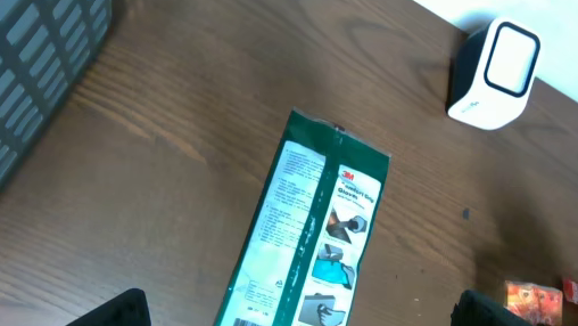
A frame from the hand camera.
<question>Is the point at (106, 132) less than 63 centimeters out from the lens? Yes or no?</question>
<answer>Yes</answer>
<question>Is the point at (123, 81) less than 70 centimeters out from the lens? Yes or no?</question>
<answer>Yes</answer>
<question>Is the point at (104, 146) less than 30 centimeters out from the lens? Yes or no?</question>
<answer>No</answer>
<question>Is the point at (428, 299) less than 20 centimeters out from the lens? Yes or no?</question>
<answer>No</answer>
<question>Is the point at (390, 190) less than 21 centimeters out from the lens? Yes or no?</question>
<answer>No</answer>
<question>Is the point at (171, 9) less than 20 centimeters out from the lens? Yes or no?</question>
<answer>No</answer>
